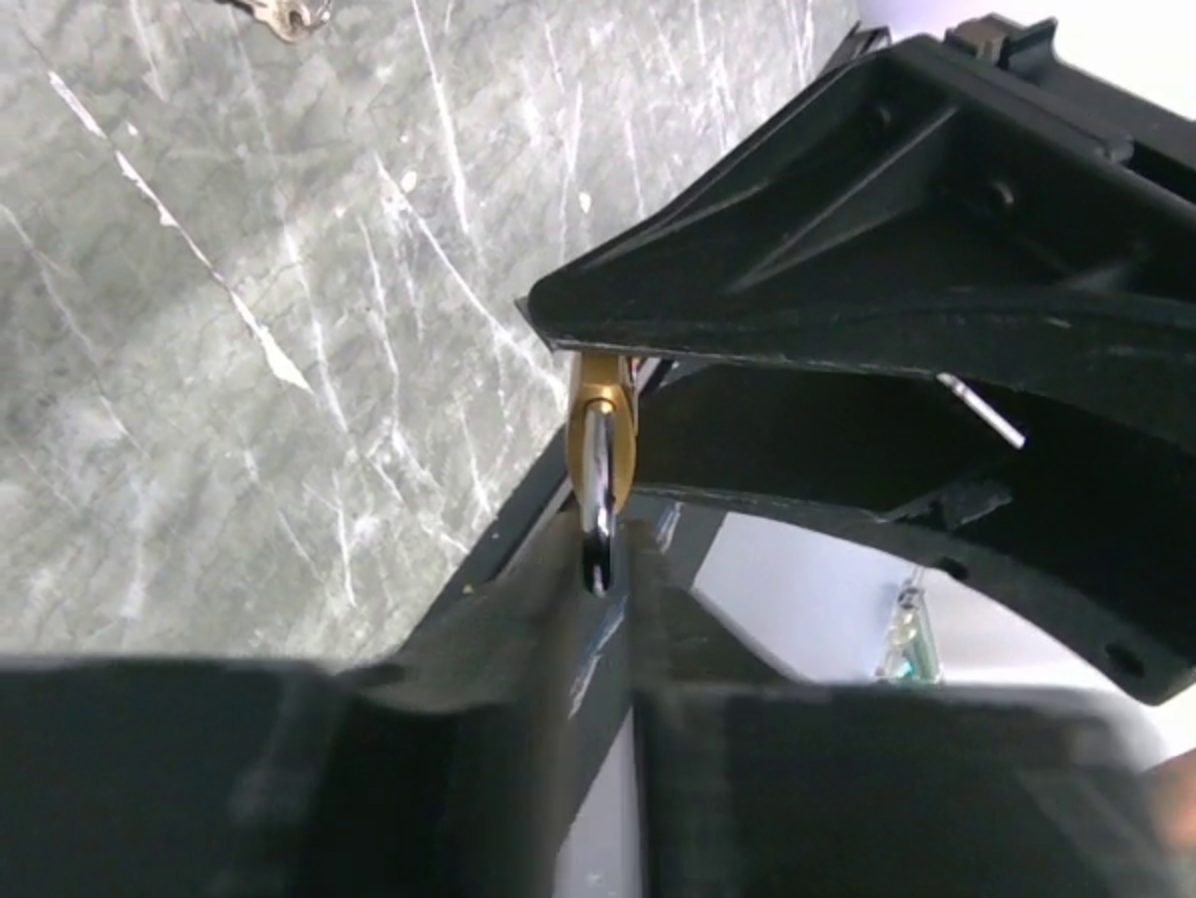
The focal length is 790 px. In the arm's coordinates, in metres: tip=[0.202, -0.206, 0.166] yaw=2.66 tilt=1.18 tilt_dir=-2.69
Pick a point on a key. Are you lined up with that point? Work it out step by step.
Key: at (283, 11)
Where the gripper would land if it went straight down: (202, 481)
Error right in the image ≈ 0.024 m
Error up in the image ≈ 0.153 m
Image right, in the arm's axes = (cos(yaw), sin(yaw)) = (cos(2.66), sin(2.66)) = (-0.886, 0.463)
Image up, in the arm's axes = (-sin(yaw), cos(yaw)) = (-0.463, -0.886)
Move = error right · image right + error up · image up = 0.024 · (-0.886, 0.463) + 0.153 · (-0.463, -0.886) = (-0.092, -0.124) m
Target = tip + move = (0.202, -0.206) + (-0.092, -0.124) = (0.110, -0.330) m
Length of the move = √((-0.092)² + (-0.124)²) = 0.154 m
Lined up (within 0.02 m)? 0.154 ≥ 0.02, so no
